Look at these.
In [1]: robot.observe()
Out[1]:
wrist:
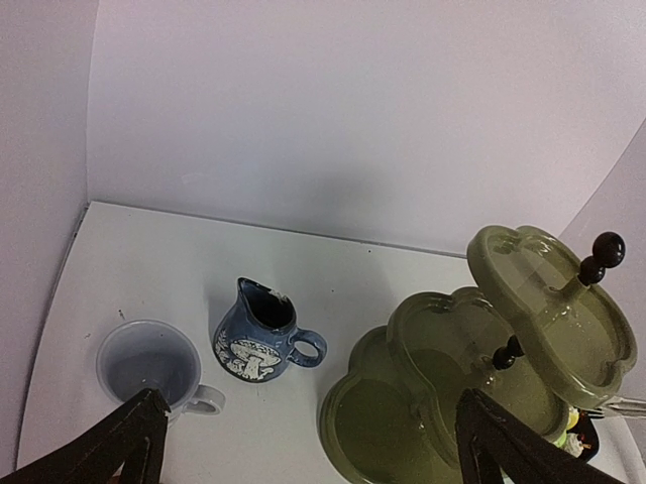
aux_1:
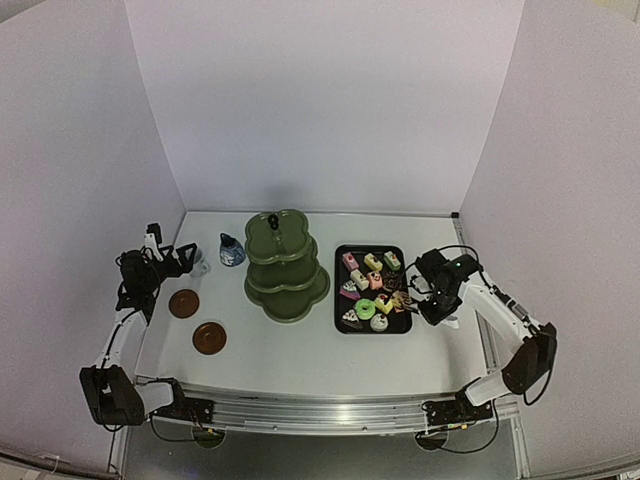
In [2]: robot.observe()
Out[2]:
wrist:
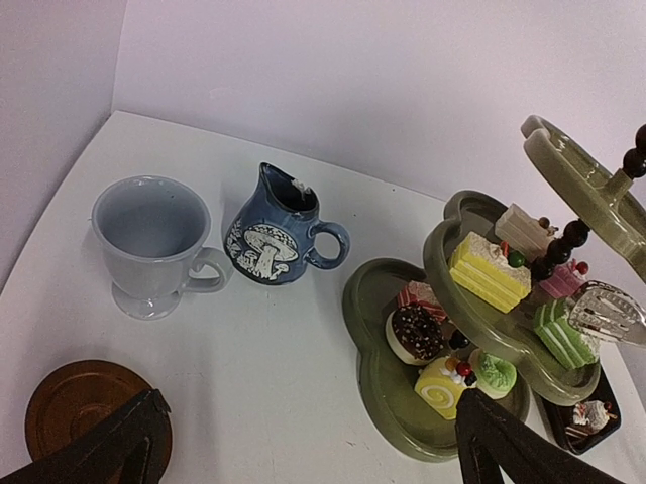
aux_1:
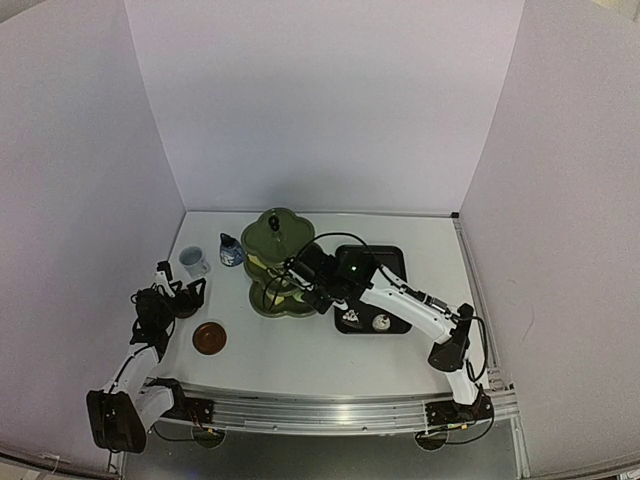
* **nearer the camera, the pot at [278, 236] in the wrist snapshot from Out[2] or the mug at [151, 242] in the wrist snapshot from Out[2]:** The mug
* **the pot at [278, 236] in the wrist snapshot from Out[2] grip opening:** 11.2 centimeters
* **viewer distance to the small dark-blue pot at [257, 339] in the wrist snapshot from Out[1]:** 32.8 centimeters
